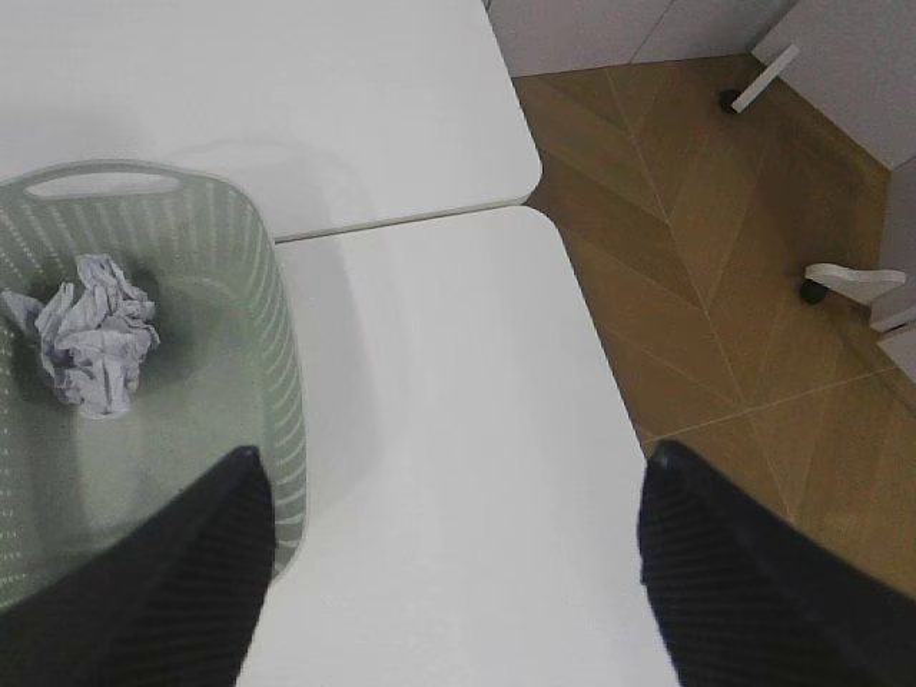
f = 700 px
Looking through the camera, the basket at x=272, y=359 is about 0.397 m away.
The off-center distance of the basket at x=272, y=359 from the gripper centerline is 0.098 m left.
